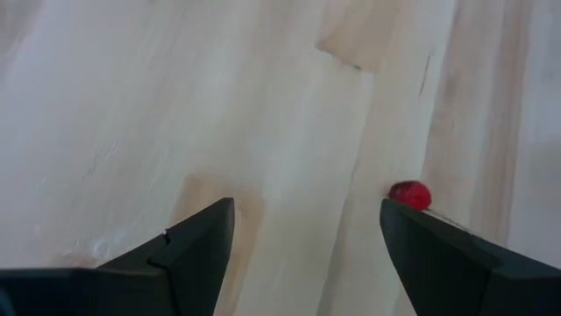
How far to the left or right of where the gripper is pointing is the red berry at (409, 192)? It's 61 mm to the right.
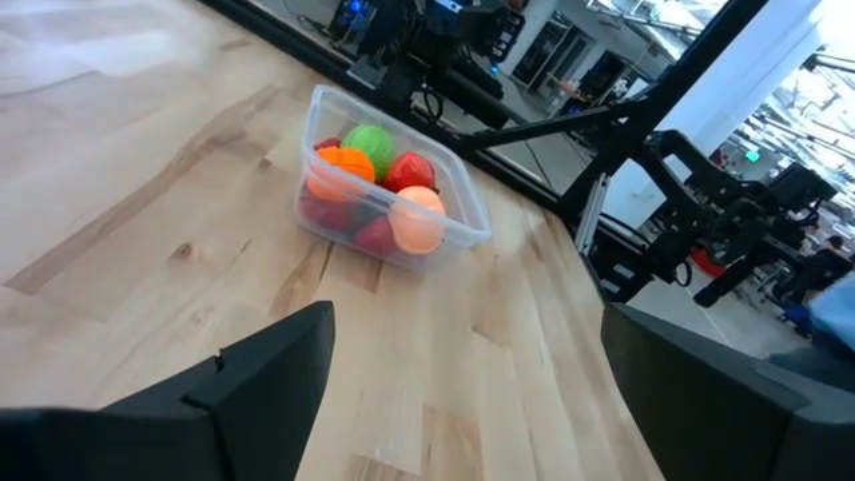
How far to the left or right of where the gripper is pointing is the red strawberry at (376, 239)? It's 53 mm to the left.
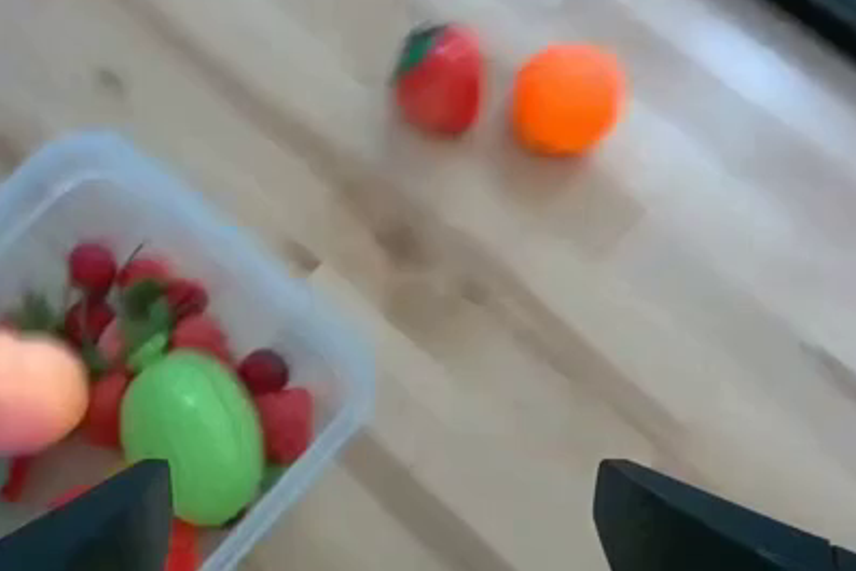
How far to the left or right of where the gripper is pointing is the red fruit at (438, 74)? It's 36 mm to the right.
